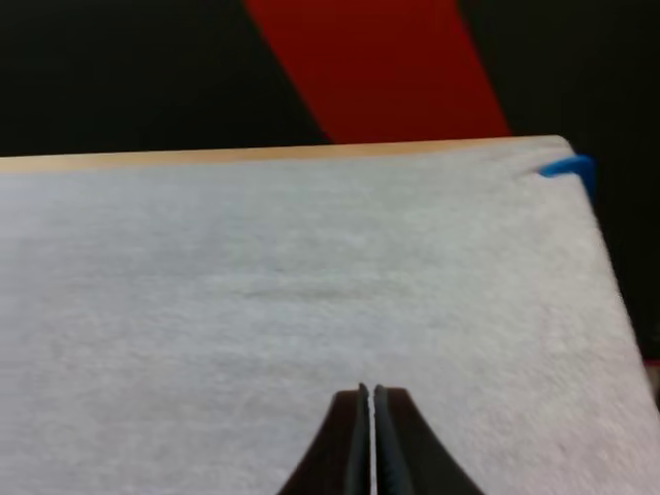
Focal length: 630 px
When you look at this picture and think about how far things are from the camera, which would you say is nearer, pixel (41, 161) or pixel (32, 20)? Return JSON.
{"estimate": "pixel (41, 161)"}
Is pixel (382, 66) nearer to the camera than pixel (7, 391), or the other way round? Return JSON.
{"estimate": "pixel (7, 391)"}
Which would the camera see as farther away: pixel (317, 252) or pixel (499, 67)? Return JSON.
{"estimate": "pixel (499, 67)"}
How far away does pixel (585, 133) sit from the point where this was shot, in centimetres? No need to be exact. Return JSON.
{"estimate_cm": 104}
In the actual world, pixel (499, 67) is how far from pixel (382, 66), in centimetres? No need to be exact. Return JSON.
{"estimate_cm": 18}
